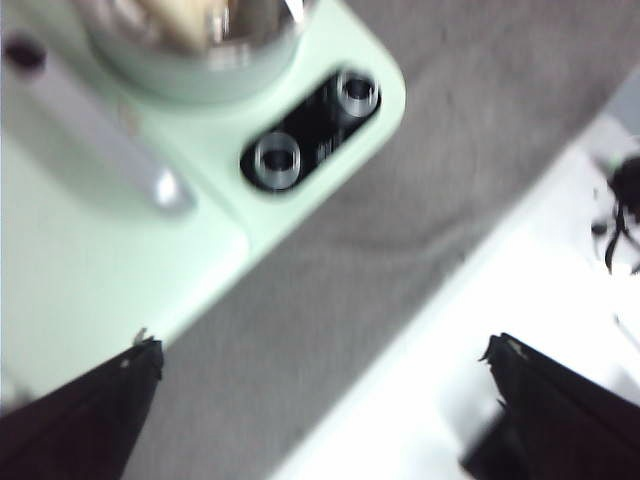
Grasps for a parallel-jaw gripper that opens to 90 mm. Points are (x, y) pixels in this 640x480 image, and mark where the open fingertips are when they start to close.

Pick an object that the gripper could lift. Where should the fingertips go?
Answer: [[350, 138], [354, 56]]

